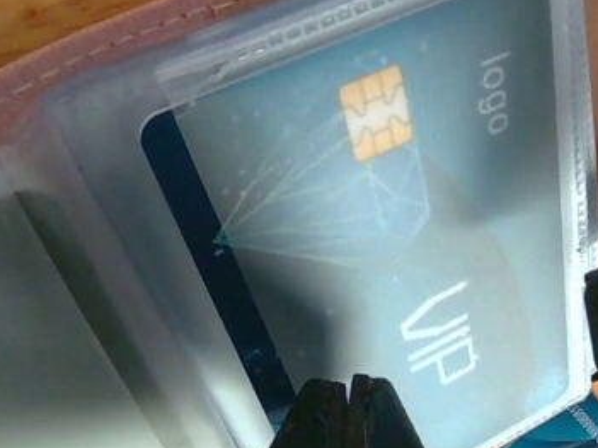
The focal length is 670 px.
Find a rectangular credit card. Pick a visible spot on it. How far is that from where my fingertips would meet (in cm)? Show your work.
Where the fingertips would meet: pixel (346, 415), depth: about 9.5 cm
Rectangular credit card: pixel (365, 196), depth: about 8.8 cm
Forward = object depth - fingertip depth = 8.8 - 9.5 = -0.7 cm
Right of the fingertips: about 0.2 cm
Down from the fingertips: about -3.1 cm
Distance = sqrt(forward^2 + right^2 + down^2) = sqrt((-0.7)^2 + 0.2^2 + (-3.1)^2) = 3.2 cm
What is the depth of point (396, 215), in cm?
9.1
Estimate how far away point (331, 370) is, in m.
0.100
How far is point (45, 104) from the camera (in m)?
0.070
